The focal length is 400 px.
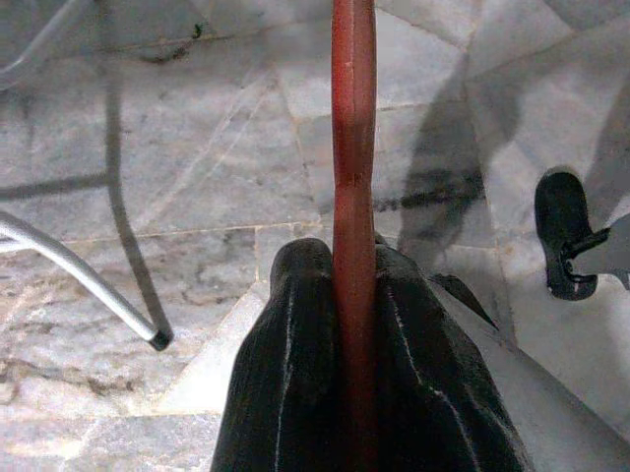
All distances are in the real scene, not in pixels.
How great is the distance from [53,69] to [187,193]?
0.970 feet

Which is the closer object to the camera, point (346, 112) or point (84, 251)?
point (346, 112)

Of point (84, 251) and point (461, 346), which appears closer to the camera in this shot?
point (461, 346)

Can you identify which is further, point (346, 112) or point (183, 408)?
point (183, 408)

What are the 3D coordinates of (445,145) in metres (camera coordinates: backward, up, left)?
(-0.616, 0.139, -0.196)

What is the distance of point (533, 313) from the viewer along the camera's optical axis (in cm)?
62.4

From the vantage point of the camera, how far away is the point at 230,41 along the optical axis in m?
0.628

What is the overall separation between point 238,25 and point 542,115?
49.1cm

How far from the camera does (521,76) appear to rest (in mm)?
606

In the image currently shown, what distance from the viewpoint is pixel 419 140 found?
618mm

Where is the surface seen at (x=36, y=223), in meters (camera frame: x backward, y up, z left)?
(-0.652, 0.018, 0.461)

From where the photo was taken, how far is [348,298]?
0.070 meters

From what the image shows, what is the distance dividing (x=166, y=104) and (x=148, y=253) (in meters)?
0.240

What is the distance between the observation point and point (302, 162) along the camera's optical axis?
0.627 metres

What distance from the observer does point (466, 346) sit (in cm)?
6.1

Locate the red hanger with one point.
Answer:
[352, 147]

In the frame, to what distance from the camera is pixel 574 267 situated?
0.553m

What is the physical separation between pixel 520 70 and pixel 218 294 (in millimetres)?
582
